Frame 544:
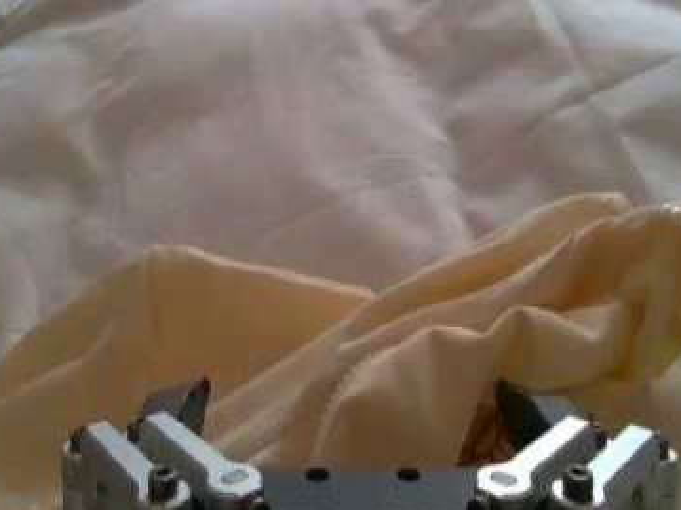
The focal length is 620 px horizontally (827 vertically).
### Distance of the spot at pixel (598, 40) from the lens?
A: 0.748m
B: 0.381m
B

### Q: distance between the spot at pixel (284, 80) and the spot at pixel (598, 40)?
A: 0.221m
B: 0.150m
A

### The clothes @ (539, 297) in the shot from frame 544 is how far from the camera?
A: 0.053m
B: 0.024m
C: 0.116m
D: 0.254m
D

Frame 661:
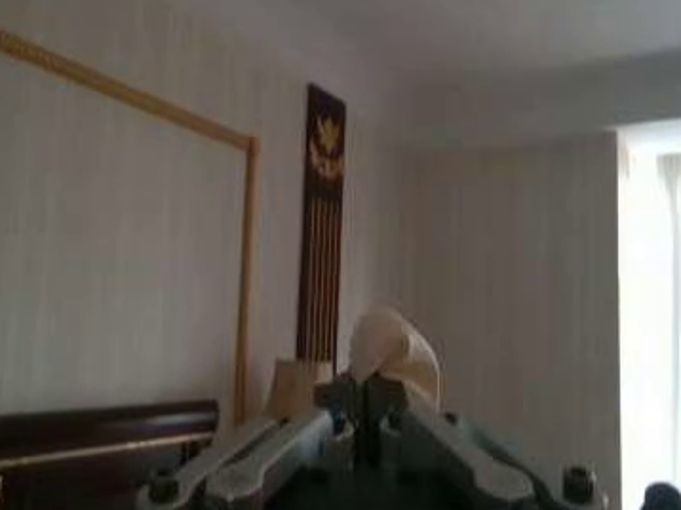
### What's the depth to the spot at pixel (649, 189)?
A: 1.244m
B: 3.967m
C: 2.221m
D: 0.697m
B

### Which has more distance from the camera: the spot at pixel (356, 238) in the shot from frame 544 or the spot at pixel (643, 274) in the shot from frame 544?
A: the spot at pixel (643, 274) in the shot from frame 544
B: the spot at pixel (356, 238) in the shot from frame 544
B

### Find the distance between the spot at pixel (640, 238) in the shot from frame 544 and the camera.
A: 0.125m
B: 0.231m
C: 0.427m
B

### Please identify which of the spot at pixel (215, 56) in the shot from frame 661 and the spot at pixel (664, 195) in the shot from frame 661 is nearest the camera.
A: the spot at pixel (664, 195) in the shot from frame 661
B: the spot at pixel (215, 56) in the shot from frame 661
B

